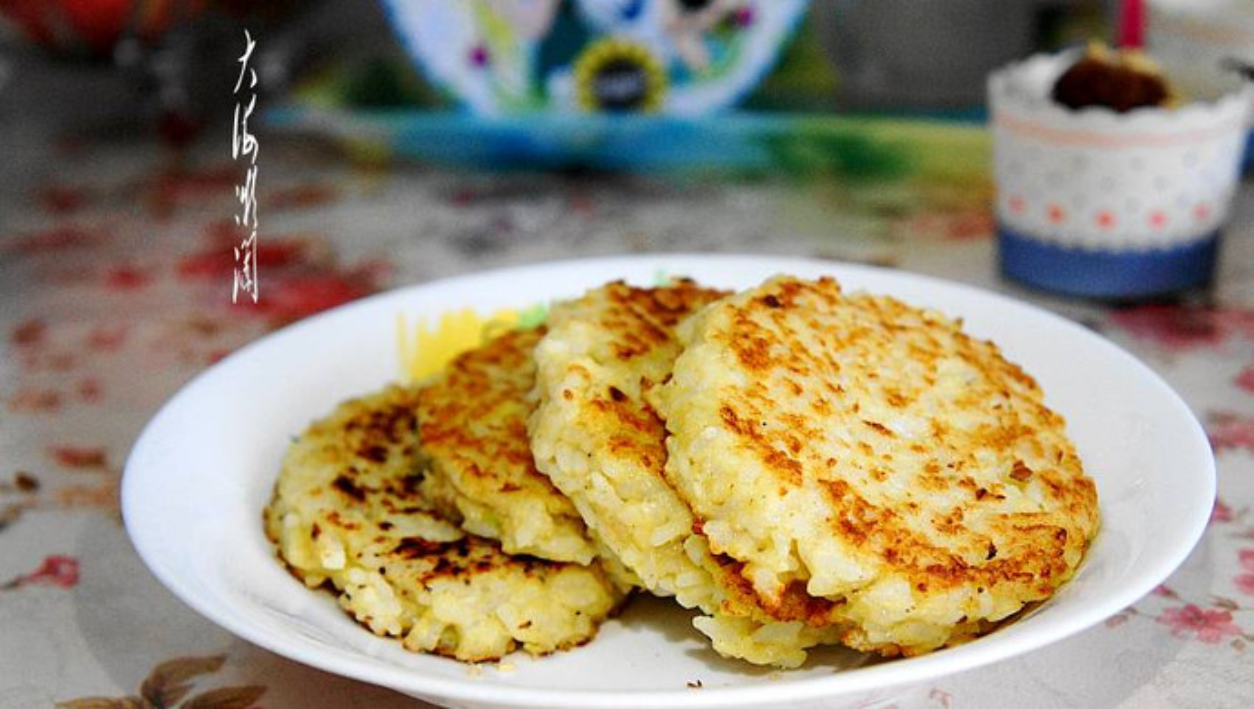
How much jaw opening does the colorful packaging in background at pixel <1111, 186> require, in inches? Roughly 2.5 inches.
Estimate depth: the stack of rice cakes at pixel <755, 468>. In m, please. Roughly 0.378 meters.
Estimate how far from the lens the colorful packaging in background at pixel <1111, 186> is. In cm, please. Roughly 55.4 centimeters.
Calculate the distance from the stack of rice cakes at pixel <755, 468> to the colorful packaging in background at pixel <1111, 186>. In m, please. Roughly 0.214 meters.
